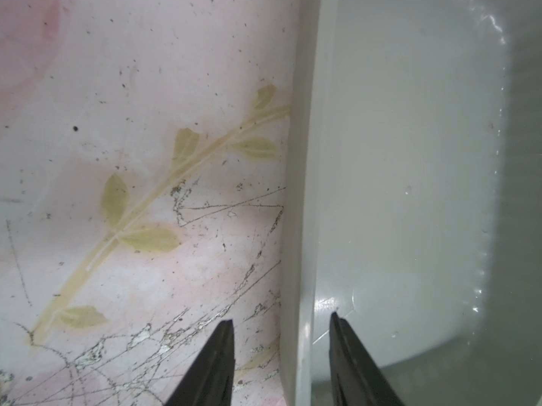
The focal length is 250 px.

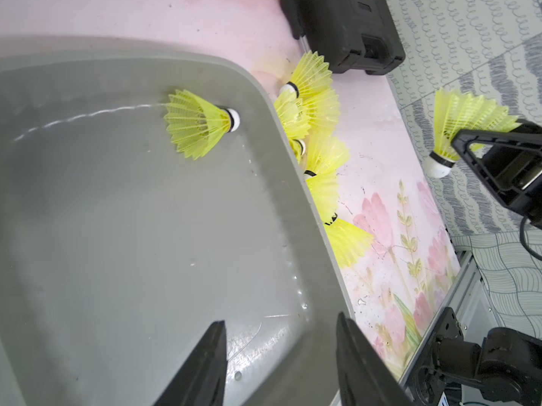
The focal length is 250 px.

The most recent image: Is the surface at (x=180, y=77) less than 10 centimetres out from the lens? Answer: no
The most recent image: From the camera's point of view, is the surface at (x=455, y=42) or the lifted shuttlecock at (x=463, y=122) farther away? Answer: the surface at (x=455, y=42)
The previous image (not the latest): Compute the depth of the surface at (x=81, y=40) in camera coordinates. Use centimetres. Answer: 12.4 centimetres
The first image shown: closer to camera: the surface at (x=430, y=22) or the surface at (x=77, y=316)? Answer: the surface at (x=77, y=316)
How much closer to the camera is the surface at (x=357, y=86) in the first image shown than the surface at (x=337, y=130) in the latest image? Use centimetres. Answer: 26.4 centimetres
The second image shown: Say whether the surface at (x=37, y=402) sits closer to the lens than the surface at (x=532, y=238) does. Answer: yes
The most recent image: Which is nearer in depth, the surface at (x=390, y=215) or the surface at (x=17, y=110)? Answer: the surface at (x=17, y=110)
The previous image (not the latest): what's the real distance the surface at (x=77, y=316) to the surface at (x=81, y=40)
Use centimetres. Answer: 13.0 centimetres
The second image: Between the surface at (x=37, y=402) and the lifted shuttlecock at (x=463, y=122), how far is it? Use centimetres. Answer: 37.0 centimetres
